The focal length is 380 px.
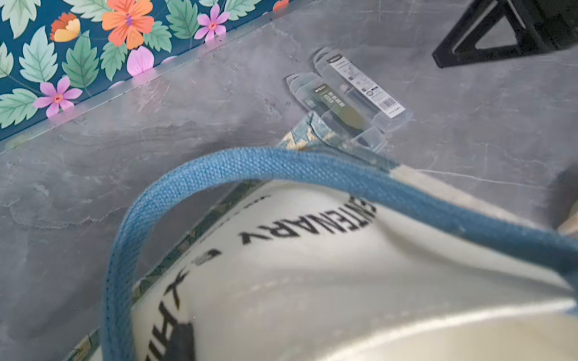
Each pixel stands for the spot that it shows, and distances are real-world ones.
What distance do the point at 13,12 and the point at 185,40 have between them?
23.0 centimetres

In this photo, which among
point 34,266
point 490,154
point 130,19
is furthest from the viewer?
point 490,154

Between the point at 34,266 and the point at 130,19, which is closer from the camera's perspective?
the point at 34,266

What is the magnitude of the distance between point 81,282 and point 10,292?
7.1cm

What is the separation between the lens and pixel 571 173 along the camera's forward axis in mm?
492

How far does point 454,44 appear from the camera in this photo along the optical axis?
0.344 m

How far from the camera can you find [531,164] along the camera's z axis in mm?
494

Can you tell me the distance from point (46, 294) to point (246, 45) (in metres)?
0.398

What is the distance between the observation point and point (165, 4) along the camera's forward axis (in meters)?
0.462

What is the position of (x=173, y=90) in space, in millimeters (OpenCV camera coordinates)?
(-161, -116, 499)

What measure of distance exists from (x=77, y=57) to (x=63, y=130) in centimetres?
9.2

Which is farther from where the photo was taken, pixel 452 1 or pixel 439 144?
pixel 452 1

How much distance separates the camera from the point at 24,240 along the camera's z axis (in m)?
0.372

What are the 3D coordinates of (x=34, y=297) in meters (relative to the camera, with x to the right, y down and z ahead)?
(-0.248, 0.109, 0.347)

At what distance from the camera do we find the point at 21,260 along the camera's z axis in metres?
0.361

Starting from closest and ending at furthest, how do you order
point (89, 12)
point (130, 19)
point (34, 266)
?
1. point (34, 266)
2. point (89, 12)
3. point (130, 19)

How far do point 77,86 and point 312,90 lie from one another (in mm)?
315

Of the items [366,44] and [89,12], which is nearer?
[89,12]

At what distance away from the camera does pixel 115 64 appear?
471 millimetres

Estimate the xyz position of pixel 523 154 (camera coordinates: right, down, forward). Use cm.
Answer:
(25.6, -3.3, 50.0)

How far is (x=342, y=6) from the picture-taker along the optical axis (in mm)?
617

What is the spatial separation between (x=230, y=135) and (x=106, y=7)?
0.214 m

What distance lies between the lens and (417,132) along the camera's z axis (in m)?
0.498
